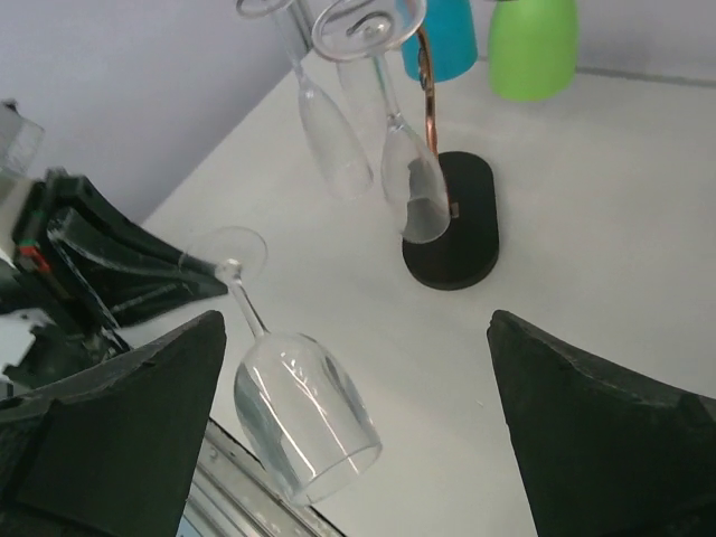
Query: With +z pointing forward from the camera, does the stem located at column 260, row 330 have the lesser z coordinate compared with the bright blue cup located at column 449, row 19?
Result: Yes
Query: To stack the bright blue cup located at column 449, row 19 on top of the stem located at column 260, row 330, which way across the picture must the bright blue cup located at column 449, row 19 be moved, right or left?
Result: Left
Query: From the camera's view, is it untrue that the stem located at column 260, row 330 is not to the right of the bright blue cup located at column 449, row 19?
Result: No
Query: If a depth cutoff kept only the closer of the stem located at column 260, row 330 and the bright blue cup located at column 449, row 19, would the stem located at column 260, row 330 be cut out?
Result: No
